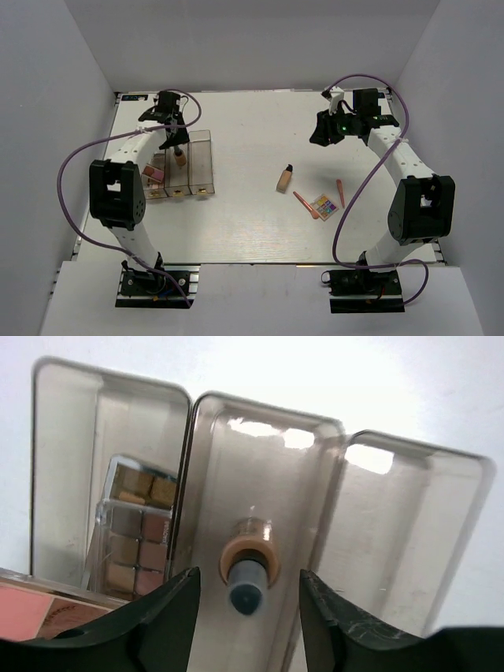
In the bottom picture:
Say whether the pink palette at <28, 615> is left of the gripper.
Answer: Yes.
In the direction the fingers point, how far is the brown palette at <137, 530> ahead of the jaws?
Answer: 6.2 centimeters ahead.
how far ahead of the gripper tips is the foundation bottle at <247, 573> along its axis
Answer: Roughly 0.5 centimeters ahead of the tips.
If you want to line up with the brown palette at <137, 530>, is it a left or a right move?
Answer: The brown palette at <137, 530>? left.
